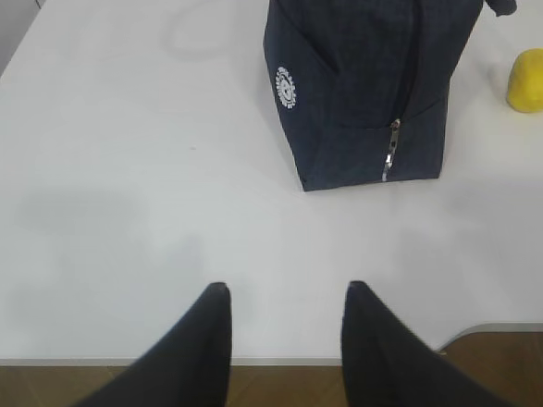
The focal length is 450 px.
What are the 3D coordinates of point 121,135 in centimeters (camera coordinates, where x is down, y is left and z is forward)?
(-7.4, 16.3, 49.9)

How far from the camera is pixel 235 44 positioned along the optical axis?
1.910ft

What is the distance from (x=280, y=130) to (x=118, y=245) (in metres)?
0.205

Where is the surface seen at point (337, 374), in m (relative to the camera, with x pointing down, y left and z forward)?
(0.130, -0.050, 0.350)

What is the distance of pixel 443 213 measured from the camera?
42.6 cm

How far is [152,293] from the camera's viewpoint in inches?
15.58

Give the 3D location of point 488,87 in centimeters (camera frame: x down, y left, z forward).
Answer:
(-13.2, -24.8, 51.7)

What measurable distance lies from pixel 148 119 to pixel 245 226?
0.181 metres

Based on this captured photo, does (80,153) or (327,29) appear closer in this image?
(327,29)

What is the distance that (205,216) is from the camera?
0.437m

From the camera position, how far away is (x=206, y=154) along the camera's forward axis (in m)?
0.480

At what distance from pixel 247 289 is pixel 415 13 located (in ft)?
0.820

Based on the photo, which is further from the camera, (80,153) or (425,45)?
(80,153)

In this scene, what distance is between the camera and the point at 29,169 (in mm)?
475

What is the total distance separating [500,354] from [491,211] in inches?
5.28

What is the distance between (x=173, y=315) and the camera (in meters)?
0.384

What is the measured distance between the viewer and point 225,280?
0.399 m

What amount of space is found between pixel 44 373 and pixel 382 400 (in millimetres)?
356

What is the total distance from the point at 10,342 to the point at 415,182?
384 millimetres

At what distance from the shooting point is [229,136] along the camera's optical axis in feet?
1.622
